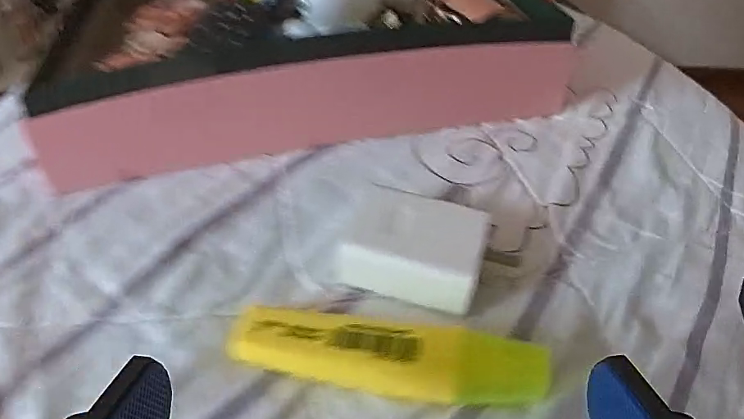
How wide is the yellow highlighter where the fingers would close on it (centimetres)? 2.4
